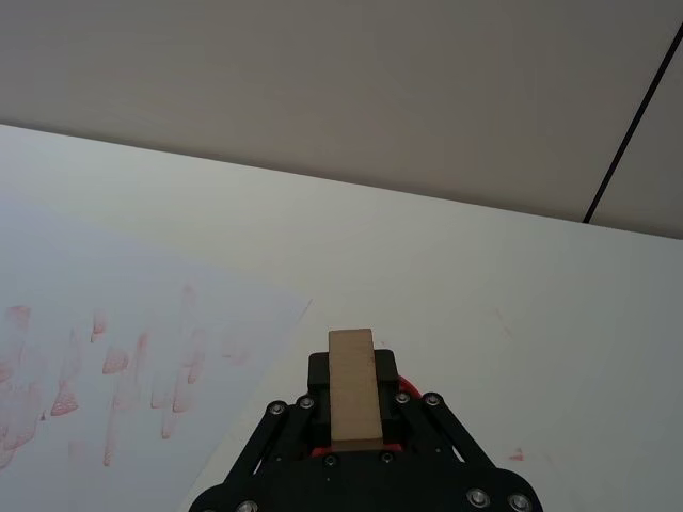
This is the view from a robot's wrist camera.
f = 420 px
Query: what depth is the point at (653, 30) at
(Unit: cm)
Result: 25.3 centimetres
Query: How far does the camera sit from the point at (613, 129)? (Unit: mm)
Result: 295 millimetres
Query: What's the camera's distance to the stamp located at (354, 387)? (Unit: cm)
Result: 15.2 centimetres
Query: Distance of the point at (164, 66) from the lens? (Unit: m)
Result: 0.355 metres
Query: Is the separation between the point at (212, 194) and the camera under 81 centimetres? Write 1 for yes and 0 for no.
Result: 1
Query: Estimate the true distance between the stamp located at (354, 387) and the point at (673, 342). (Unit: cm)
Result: 23.4 centimetres
